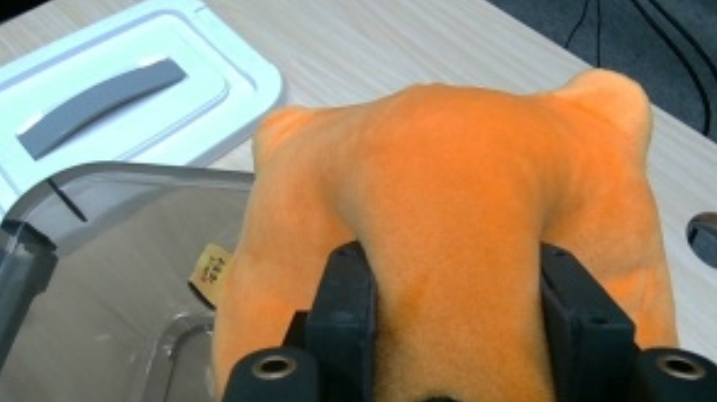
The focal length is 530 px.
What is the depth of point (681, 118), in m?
1.32
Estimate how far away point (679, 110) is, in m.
1.33
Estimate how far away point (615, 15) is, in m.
1.48
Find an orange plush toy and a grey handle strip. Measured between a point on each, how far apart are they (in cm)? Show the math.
Orange plush toy: pixel (447, 174), depth ≈ 8.7 cm
Grey handle strip: pixel (110, 93), depth ≈ 39.5 cm
Gap across the image ≈ 24.7 cm
Depth gap = 39.5 - 8.7 = 30.8 cm
Distance = sqrt(gap across the image^2 + depth gap^2) = sqrt(24.7^2 + 30.8^2) = 39.5 cm
